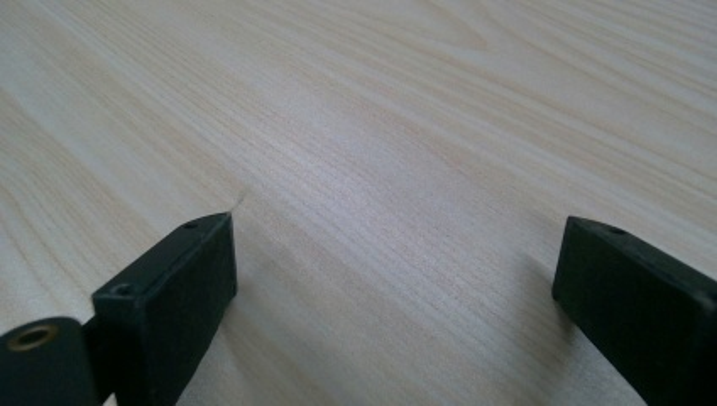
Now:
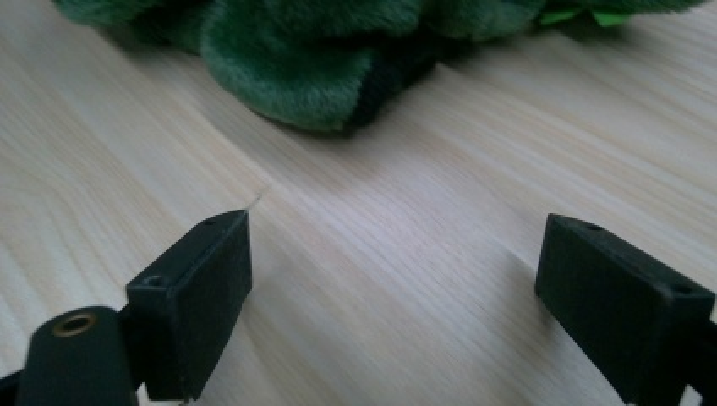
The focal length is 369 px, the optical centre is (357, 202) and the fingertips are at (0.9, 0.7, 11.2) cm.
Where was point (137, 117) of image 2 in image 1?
[86, 106]
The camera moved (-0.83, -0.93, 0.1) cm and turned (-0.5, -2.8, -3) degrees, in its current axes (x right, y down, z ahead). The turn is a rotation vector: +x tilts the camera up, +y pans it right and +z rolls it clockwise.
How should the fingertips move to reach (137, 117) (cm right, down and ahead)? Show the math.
Match in image 1: (86, 106)
Lens distortion: small
Corrected for the turn = (86, 106) rotated by (0.5, 2.8, 3) degrees = (117, 93)
Parallax in y = 93 - 117 = -24 px
Pixels from centre = 93 - 202 = -109 px
Depth = (focal length · move down - pixels from centre · move ahead) / parallax = (369 · (-0.93) - (-109) · 0.1) / (-24) = (-343.17 - (-10.9)) / (-24) = -332.27 / (-24) = 13.8 cm
Right of the camera = (x - centre x) · depth / focal length = (137 - 357) · 13.8 / 369 = -8.2 cm
Down from the camera = (y - centre y) · depth / focal length = (117 - 202) · 13.8 / 369 = -3.2 cm
From the fingertips = (right, down, depth) - fingertips = (-8.2, -3.2, 13.8) - (0.9, 0.7, 11.2) = (-9.1, -3.9, 2.6) cm
Between the fingers? no
